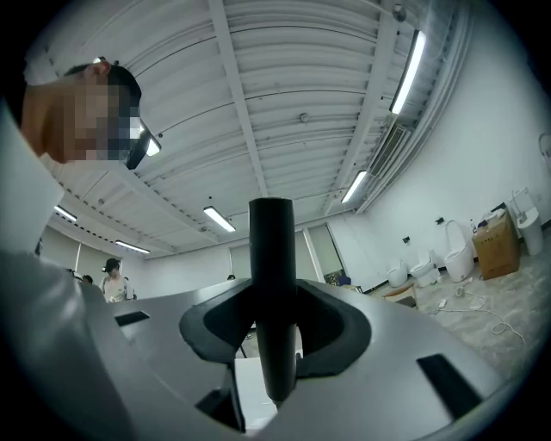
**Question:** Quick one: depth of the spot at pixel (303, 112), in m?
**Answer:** 1.5

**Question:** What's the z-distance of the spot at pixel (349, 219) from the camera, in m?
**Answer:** 4.3

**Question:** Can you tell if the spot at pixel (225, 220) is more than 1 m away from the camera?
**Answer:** yes

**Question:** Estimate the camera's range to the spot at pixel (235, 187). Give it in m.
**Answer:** 2.4

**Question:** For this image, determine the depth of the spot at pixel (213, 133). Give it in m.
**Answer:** 1.4

